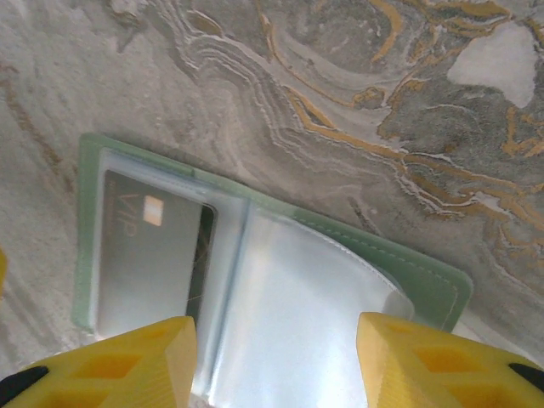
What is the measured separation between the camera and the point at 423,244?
0.103 meters

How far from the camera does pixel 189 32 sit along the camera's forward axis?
0.122m

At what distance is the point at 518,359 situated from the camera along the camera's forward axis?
0.213ft

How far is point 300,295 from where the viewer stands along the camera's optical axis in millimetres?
120

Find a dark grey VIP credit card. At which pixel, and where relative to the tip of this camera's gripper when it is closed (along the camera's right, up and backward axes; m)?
(148, 256), offset (-0.055, 0.013, -0.051)

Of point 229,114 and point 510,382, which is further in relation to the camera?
point 229,114

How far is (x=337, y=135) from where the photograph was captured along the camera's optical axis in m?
0.107

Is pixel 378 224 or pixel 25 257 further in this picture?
pixel 25 257

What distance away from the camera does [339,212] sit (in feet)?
0.367

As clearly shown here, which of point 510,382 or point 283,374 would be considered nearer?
point 510,382

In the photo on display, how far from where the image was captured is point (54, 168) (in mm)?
167

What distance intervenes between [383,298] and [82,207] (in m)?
0.146

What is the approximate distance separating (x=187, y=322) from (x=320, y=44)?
0.298 feet

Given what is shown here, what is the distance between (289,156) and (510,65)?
67 mm

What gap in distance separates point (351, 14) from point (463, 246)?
0.252 feet

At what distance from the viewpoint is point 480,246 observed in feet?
0.317

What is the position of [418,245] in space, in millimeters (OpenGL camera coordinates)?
(46, -13, -104)

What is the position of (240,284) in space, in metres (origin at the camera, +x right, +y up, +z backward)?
(-0.013, -0.032, -0.132)
